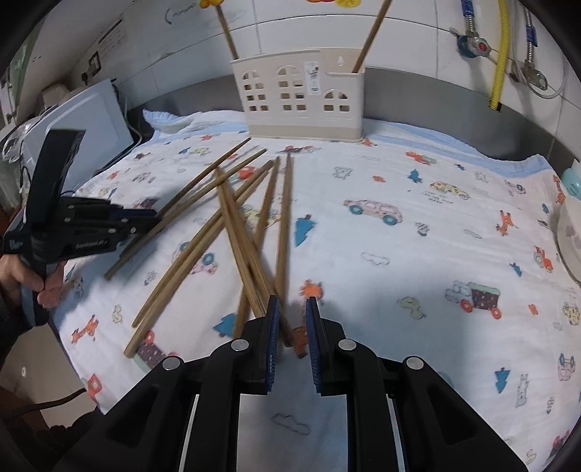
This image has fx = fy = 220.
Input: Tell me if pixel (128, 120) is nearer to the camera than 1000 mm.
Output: yes
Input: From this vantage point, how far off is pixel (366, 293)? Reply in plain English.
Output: 144 mm or so.
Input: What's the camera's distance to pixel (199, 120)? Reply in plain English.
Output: Looks like 418 mm.
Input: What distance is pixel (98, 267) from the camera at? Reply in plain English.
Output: Roughly 192 mm from the viewpoint.
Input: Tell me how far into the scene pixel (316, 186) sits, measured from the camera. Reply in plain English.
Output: Maybe 226 mm.
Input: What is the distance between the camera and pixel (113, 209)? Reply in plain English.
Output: It's about 187 mm away.
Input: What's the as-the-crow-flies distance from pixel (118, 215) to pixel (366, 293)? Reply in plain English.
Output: approx 243 mm
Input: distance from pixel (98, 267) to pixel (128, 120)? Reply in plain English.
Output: Somewhere around 616 mm.
